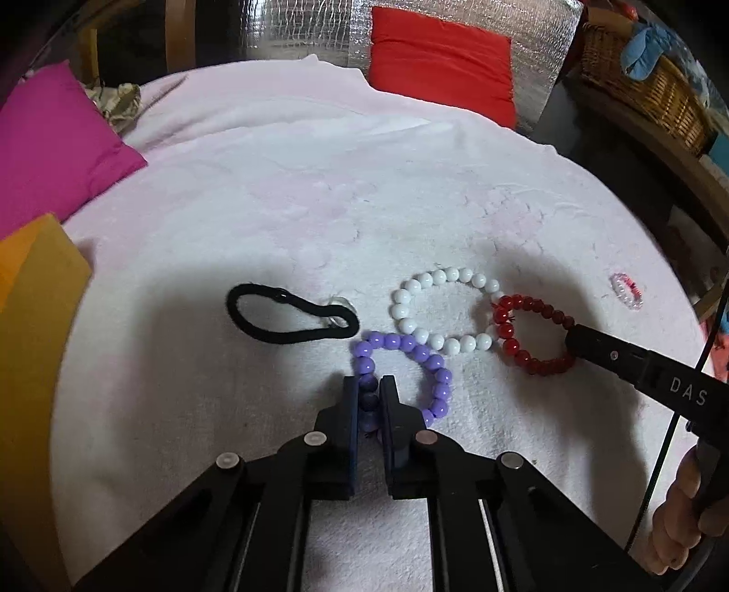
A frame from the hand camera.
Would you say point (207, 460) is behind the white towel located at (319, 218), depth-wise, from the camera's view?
nope

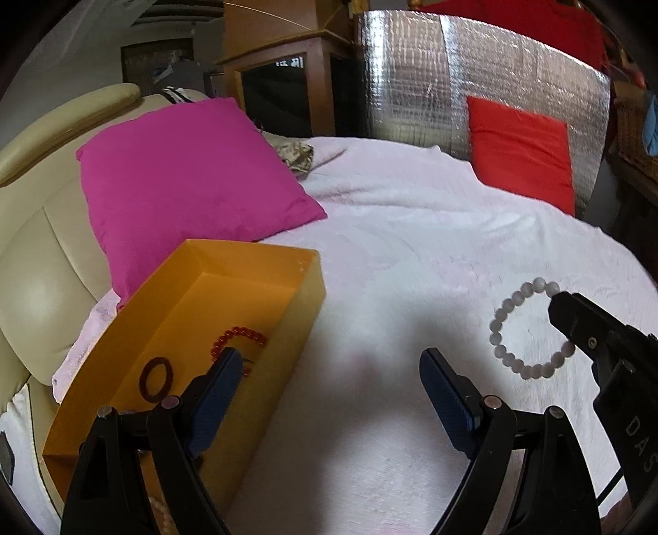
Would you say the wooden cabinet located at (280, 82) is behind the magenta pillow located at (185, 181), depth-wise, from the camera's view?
yep

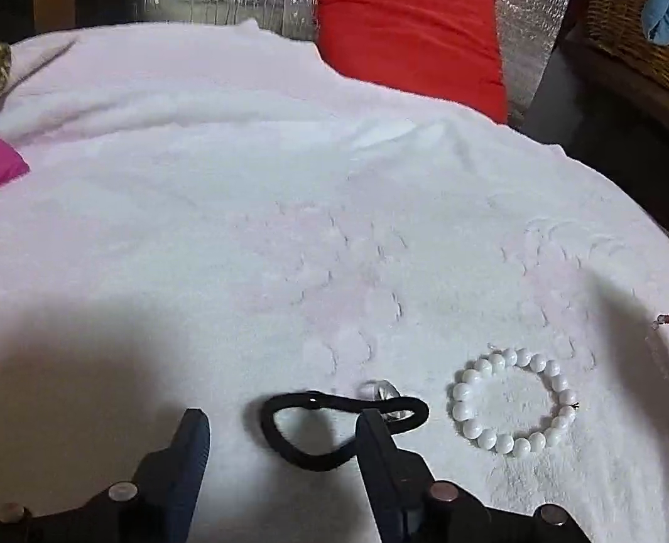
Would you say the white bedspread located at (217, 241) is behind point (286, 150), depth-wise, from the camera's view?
nope

